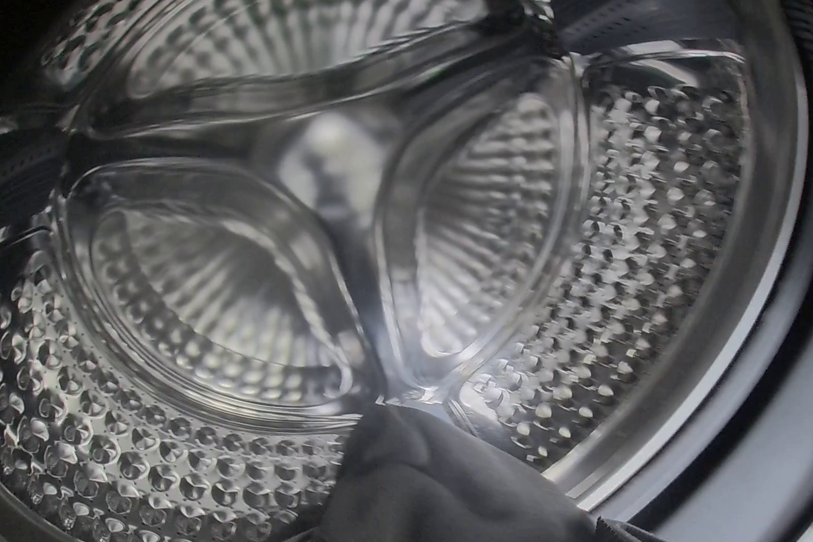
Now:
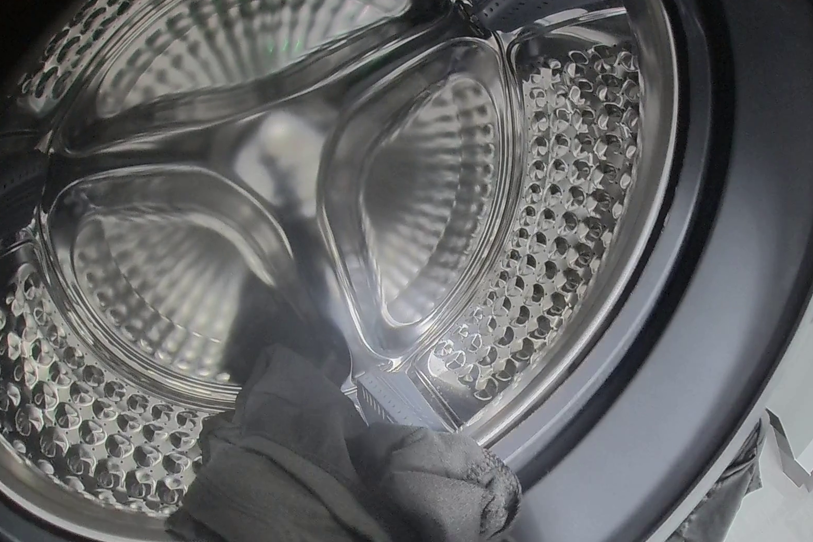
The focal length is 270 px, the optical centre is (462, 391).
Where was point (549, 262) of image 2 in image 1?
[606, 307]
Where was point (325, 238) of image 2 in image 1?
[375, 257]
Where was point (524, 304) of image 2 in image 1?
[574, 348]
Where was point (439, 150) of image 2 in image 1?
[494, 172]
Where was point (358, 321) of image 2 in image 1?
[398, 347]
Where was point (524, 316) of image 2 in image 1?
[574, 361]
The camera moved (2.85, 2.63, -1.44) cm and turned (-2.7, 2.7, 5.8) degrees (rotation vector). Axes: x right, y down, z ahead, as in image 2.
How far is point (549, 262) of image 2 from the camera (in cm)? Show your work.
Match in image 1: (606, 307)
Lens distortion: too large to triangulate
Estimated depth ≈ 24.9 cm
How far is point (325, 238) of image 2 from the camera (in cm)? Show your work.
Match in image 1: (375, 257)
Lens distortion: too large to triangulate
Estimated depth ≈ 20.7 cm
